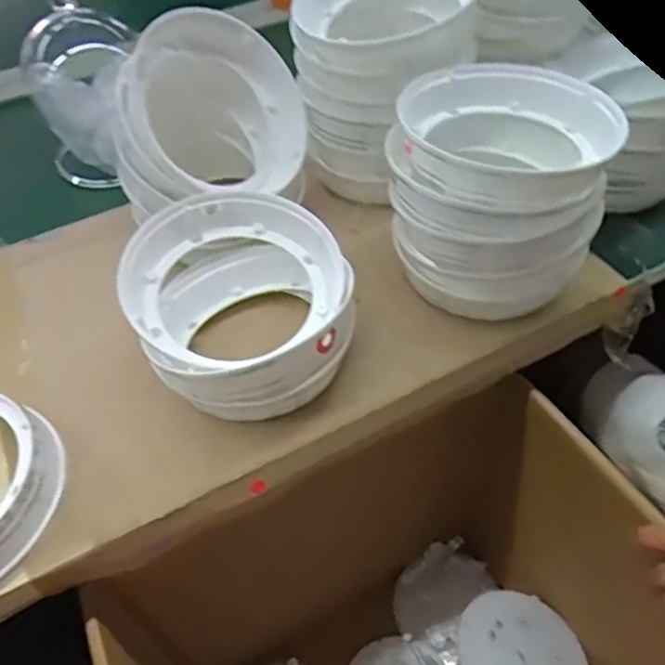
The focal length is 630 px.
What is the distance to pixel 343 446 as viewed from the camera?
459 millimetres

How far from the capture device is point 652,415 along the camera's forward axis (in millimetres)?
596

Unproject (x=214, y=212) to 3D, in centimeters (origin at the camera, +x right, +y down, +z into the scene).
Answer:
(-9.2, -9.3, 49.0)

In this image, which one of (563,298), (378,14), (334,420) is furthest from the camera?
(378,14)

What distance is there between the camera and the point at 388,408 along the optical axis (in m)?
0.465

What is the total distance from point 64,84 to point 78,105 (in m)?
0.024

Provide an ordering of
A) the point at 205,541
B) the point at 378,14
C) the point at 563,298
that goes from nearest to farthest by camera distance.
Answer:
the point at 563,298, the point at 378,14, the point at 205,541

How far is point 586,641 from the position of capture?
0.641 meters

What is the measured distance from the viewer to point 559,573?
24.97 inches

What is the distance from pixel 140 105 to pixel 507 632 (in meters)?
0.595

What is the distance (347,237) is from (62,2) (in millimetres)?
322

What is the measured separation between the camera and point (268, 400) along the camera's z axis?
42.4 centimetres

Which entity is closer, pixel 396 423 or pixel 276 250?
pixel 396 423

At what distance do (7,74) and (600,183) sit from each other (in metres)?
0.702

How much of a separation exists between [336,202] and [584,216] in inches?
9.88

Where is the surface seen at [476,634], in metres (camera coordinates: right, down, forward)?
(0.144, 0.302, 0.630)

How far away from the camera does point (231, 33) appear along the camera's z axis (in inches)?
20.45

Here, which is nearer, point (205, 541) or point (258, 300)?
point (258, 300)

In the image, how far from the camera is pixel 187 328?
19.61 inches

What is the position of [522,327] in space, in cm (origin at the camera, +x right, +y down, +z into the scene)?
(14.9, -0.4, 49.6)

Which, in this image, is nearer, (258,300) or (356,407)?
(356,407)

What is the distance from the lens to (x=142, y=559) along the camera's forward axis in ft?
1.396

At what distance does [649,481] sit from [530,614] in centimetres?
18.4
